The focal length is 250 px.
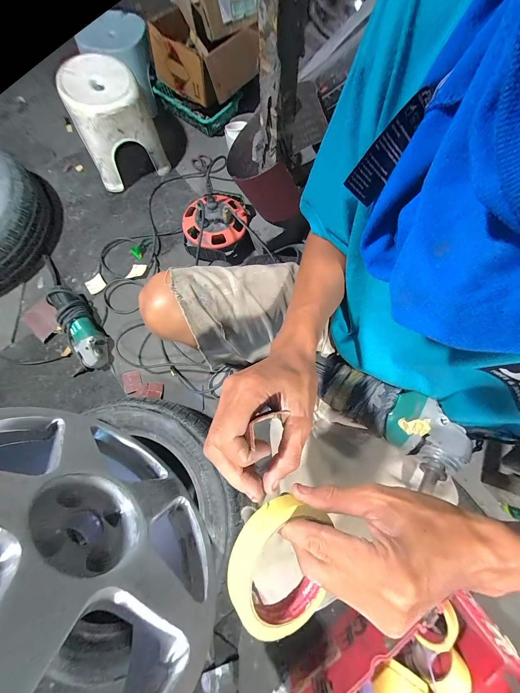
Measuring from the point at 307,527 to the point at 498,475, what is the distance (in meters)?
0.768

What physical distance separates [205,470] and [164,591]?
0.201m

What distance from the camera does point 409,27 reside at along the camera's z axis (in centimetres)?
14.5

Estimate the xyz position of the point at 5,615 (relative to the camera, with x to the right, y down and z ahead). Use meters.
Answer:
(-0.238, 0.251, 0.237)

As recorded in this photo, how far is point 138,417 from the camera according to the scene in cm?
57.7

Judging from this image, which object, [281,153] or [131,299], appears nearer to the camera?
[281,153]

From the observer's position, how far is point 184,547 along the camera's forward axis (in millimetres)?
477

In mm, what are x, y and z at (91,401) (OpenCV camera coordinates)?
(-500, 163, 752)

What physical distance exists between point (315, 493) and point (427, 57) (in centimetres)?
29.7

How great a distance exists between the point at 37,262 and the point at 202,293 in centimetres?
87.7

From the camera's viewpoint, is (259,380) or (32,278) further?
(32,278)

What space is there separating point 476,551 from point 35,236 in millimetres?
1178

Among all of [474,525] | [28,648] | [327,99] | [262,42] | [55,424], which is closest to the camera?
[474,525]

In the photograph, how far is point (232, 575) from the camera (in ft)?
0.612

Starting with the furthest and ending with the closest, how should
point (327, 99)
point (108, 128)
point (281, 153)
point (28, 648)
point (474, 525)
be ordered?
1. point (108, 128)
2. point (327, 99)
3. point (281, 153)
4. point (28, 648)
5. point (474, 525)

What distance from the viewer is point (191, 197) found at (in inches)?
36.30

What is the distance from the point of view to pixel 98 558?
357 millimetres

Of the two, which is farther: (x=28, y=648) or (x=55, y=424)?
(x=55, y=424)

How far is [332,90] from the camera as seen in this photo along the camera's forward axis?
0.614 m

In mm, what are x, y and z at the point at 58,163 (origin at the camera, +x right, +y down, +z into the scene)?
(-788, -715, 994)

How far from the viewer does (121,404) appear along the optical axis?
595mm

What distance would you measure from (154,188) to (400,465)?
1.119 meters

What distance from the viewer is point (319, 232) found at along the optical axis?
344 millimetres
